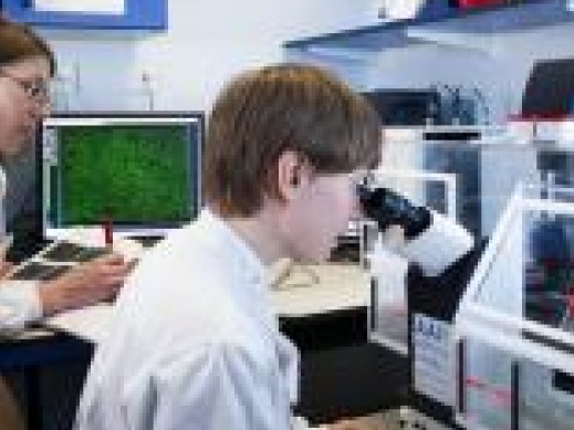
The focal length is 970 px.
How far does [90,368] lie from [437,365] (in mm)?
480

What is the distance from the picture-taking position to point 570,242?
1321mm

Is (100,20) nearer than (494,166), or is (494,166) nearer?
(494,166)

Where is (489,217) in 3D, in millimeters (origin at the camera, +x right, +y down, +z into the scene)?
(312, 3, 1491)

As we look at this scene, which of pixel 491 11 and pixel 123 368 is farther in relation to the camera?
pixel 491 11

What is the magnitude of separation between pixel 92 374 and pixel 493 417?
0.52 metres

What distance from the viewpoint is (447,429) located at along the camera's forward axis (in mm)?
1339

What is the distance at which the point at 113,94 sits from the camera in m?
3.23

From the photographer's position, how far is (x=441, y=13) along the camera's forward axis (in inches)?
99.8

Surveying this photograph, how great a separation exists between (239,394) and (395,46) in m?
2.42

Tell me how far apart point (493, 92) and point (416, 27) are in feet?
0.98

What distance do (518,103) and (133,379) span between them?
1908 mm

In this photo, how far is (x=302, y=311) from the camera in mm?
2129

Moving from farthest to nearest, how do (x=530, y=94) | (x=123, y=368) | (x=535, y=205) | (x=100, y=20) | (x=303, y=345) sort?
(x=100, y=20), (x=303, y=345), (x=530, y=94), (x=535, y=205), (x=123, y=368)

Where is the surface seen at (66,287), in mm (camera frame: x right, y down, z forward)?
(-442, 147, 1967)

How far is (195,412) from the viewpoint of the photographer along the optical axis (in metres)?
0.97

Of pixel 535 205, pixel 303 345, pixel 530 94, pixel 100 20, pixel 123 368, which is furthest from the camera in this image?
pixel 100 20

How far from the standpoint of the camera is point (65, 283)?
1975mm

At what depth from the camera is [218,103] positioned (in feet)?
3.75

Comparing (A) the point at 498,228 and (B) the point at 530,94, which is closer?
(A) the point at 498,228

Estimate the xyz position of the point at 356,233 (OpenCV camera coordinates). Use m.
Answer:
(0.19, 0.05, 2.65)

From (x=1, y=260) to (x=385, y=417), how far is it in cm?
109

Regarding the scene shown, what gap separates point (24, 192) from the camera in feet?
9.45
